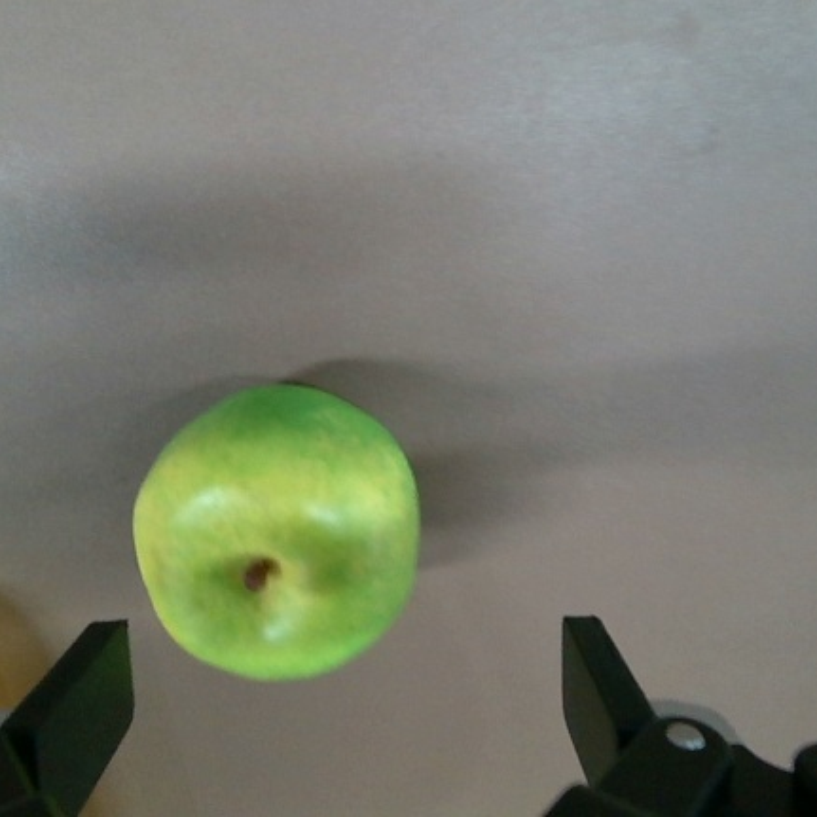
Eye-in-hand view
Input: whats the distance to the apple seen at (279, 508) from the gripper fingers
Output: 3.7 cm
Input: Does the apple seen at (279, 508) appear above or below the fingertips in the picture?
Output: above
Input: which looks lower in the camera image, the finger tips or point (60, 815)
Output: point (60, 815)
